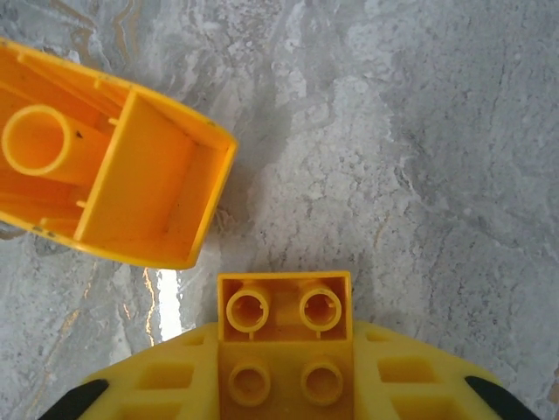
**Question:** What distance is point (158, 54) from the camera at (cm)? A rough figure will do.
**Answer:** Approx. 11 cm.

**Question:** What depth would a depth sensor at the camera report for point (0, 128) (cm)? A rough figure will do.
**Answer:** Approx. 7 cm.

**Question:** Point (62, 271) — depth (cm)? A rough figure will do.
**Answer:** Approx. 10 cm.

